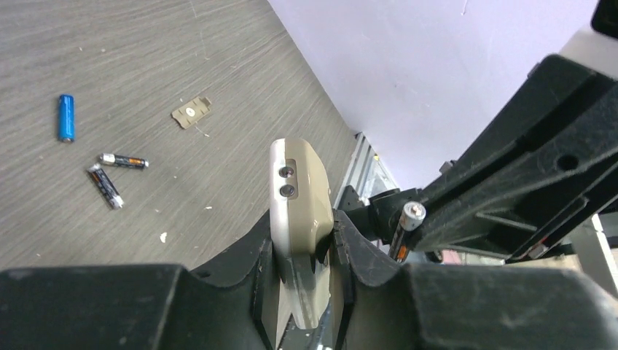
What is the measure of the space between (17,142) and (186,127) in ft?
0.51

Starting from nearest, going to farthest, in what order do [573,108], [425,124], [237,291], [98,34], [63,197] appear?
[237,291], [573,108], [63,197], [98,34], [425,124]

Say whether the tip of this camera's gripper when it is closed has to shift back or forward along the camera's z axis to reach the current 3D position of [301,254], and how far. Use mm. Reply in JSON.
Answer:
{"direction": "back", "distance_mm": 46}

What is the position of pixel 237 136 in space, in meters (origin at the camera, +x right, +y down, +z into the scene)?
(-0.100, -0.055, 0.444)

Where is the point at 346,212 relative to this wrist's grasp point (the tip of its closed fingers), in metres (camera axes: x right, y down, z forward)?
(0.071, 0.048, 0.421)

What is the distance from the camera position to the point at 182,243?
325 mm

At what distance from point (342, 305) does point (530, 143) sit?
140 millimetres

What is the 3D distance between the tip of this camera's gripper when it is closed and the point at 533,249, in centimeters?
13.8

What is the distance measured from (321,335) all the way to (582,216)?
0.36m

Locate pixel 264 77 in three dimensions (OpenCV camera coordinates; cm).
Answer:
(-7.7, -17.1, 54.7)

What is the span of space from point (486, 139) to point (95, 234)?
0.30 meters

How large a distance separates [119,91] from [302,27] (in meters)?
0.46

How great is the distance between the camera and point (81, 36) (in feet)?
1.02

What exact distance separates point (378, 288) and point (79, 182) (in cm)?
30.5

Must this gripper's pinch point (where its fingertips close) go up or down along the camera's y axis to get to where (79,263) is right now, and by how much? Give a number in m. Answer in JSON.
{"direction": "down", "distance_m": 0.052}

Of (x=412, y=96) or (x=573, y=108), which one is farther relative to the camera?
(x=412, y=96)

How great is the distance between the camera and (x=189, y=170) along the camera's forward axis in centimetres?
36.1

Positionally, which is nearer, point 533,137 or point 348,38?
point 533,137

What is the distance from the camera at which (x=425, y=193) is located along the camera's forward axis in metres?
0.16

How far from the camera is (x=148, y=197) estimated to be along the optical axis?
31.2 centimetres

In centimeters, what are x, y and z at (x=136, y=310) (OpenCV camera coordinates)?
(-1.8, 1.4, 3.2)

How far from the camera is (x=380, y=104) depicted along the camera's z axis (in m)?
0.73

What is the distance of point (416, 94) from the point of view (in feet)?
2.29

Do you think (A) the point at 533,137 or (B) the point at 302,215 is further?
(A) the point at 533,137

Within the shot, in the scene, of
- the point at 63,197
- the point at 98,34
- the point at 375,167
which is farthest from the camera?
the point at 375,167

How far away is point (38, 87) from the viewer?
0.878 ft

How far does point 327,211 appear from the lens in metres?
0.11
